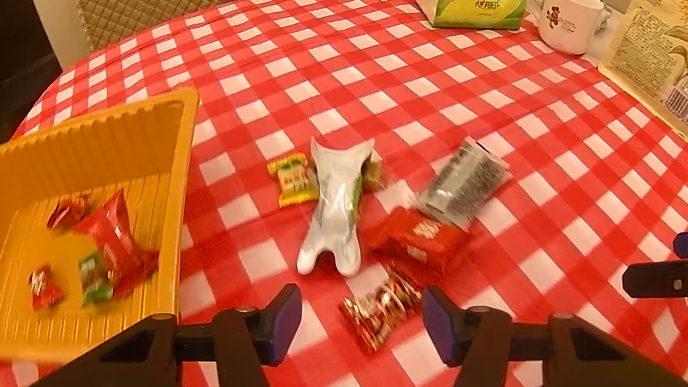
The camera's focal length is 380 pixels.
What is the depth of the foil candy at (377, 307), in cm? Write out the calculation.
Physical size ≈ 4.8 cm
Edge pixels: (353, 333), (407, 278)
Size in pixels = √((407 − 353)² + (333 − 278)²) = 77 px
Distance from the camera = focal length × physical size / size in pixels = 380 × 4.8 / 77 = 23.7 cm
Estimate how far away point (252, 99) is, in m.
0.365
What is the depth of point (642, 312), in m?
0.221
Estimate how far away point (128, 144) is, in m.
0.277
